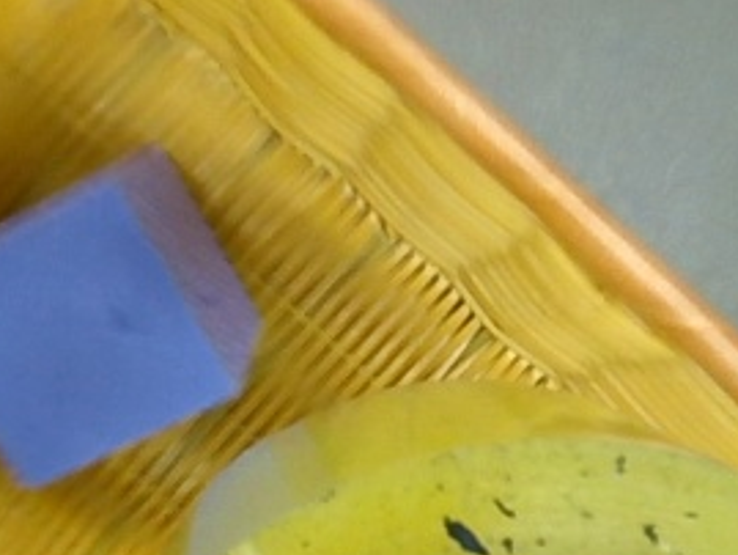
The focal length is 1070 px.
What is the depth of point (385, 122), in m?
0.251
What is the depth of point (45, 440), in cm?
26.2
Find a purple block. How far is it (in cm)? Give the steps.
Location: (91, 322)
Edges: (25, 214), (147, 435)
Size in the image = sqrt((147 - 25)^2 + (435 - 214)^2) = 252 px
Actual size ≈ 6.0 cm
Depth = focal length * actual size / size in the image = 1070 * 6.0 / 252 = 25.5 cm
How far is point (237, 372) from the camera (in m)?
0.261
